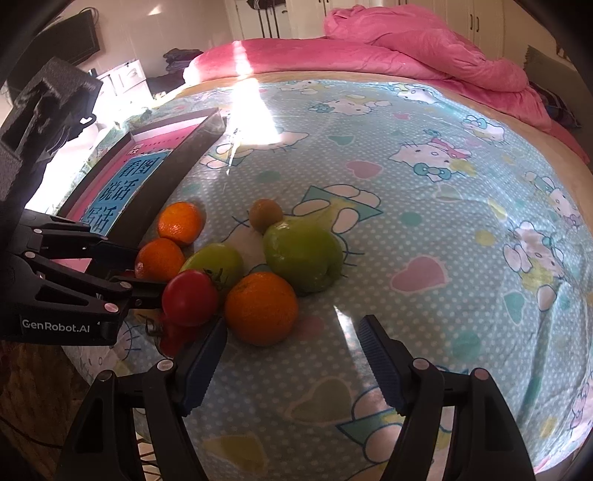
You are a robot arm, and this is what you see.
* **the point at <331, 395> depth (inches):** 3.9
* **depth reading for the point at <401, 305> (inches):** 4.7
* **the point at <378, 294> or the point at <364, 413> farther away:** point at <378, 294>
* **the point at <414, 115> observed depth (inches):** 10.4
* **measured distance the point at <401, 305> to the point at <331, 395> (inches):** 2.5
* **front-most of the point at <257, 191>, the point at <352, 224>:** point at <352, 224>
